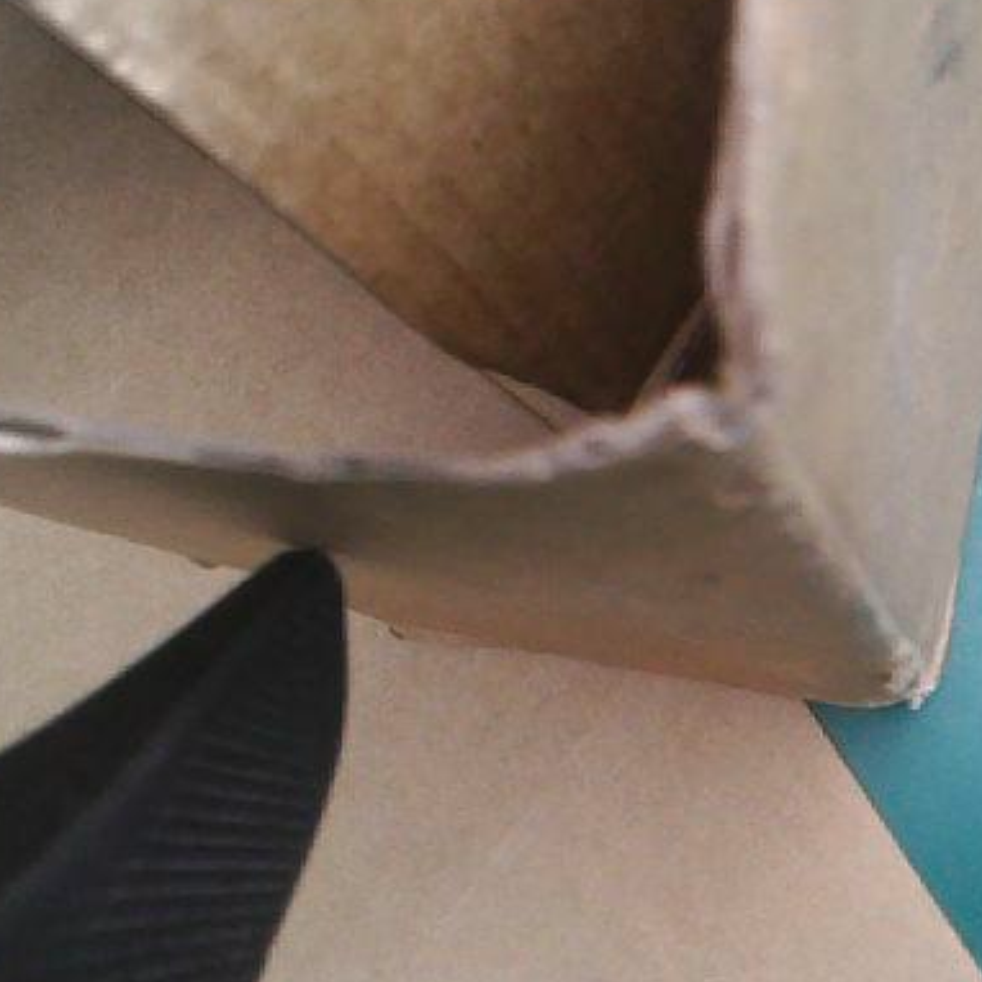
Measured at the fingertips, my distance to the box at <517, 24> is six centimetres.
